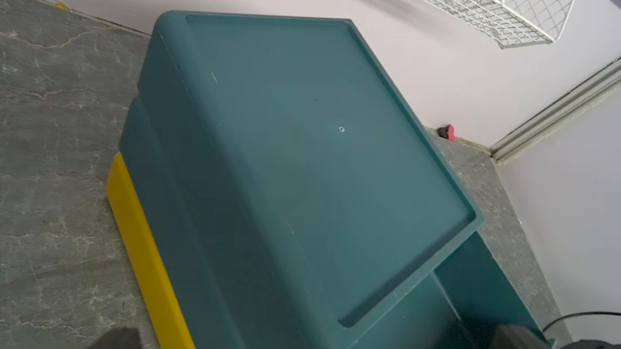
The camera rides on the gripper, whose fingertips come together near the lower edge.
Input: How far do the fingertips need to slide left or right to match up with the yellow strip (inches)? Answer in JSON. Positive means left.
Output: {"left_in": 4.9}
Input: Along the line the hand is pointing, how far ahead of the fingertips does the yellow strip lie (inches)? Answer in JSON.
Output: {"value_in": 6.2}
